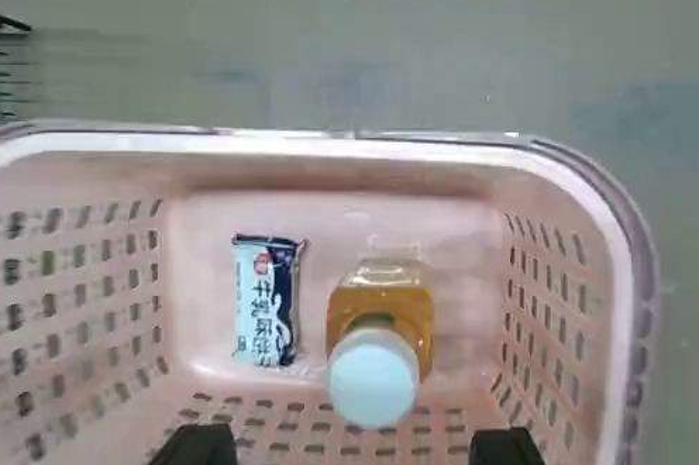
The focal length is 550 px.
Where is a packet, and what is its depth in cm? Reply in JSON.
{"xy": [269, 300], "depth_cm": 36.8}
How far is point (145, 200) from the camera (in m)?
0.34
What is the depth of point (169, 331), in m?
0.39
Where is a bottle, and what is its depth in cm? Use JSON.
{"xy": [376, 334], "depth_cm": 24.0}
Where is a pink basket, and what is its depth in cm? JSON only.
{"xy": [21, 334], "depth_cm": 26.0}
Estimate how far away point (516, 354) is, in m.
0.34
